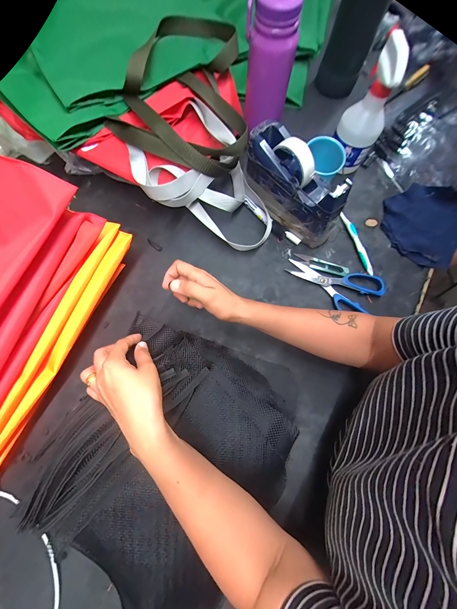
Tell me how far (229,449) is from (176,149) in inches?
18.82

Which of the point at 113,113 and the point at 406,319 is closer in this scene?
the point at 406,319

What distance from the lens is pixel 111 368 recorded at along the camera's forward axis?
0.259 m

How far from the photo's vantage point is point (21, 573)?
1.034ft

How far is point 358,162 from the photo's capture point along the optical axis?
477 mm

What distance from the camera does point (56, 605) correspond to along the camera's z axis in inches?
11.93

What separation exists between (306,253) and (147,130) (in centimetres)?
35.5

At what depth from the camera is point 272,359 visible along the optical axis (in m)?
0.395

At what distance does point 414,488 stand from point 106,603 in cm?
42.1

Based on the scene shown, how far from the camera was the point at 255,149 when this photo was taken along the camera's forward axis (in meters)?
0.391

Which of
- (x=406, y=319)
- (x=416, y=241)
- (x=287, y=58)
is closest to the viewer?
(x=406, y=319)

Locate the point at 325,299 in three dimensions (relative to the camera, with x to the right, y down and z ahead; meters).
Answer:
(0.177, -0.009, 0.422)

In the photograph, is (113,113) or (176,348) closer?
(176,348)

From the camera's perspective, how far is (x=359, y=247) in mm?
434

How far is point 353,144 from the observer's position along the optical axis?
1.404 ft

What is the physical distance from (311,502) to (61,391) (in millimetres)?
421

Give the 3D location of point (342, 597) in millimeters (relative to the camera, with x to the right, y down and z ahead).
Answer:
(94, 242, 189)

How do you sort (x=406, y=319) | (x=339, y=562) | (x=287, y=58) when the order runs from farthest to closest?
(x=287, y=58), (x=406, y=319), (x=339, y=562)

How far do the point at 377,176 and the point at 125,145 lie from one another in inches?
20.13

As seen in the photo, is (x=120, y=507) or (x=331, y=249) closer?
(x=120, y=507)

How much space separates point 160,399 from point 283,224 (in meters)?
0.376

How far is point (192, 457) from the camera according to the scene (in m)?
0.253

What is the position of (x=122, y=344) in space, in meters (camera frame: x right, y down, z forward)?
(-0.136, 0.052, 0.297)
